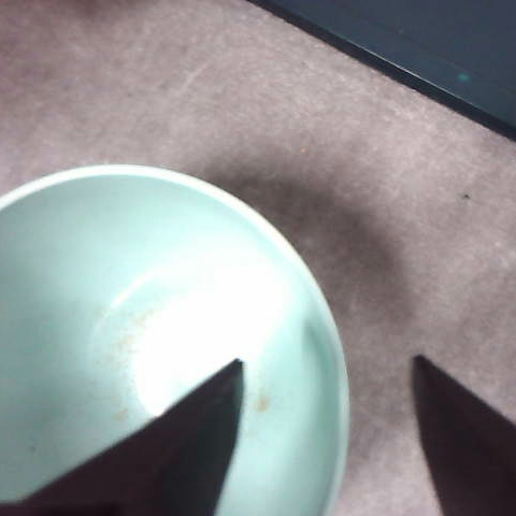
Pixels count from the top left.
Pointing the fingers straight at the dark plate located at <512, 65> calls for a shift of 6.3 centimetres to the right and 7.3 centimetres up.
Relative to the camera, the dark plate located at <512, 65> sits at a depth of 16.7 centimetres.
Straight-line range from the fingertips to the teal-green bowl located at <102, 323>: 9.2 centimetres.
